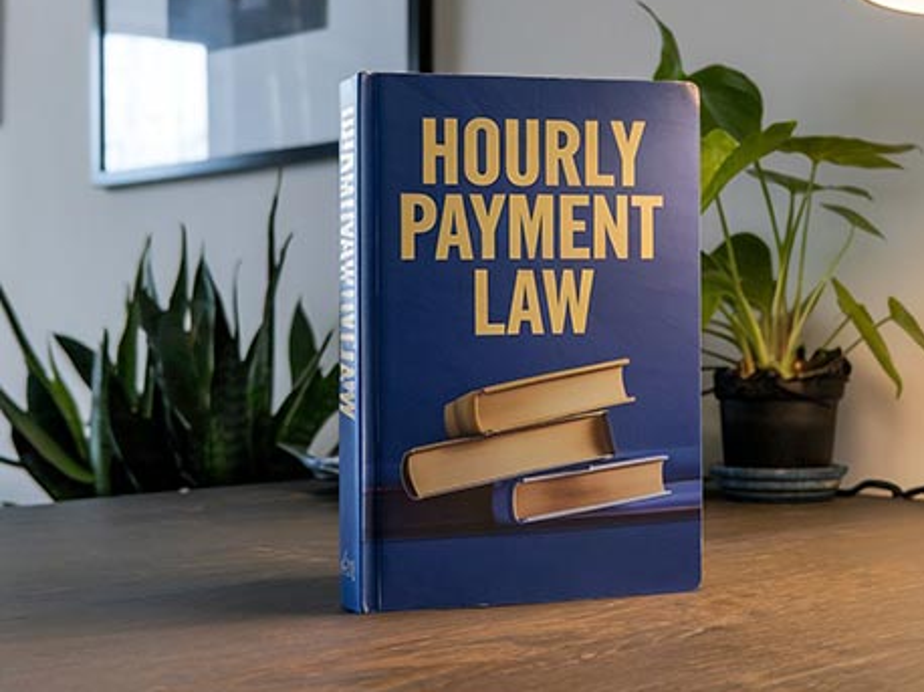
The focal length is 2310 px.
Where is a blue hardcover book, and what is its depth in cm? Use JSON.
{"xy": [517, 339], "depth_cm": 107.6}
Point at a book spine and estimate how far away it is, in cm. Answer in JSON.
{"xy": [352, 358], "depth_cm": 107.1}
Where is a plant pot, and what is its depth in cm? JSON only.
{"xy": [779, 436], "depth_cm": 143.5}
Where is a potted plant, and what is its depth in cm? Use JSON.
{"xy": [781, 285], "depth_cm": 145.9}
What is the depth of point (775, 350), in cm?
147.1
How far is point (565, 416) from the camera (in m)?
1.080
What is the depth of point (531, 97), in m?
1.083
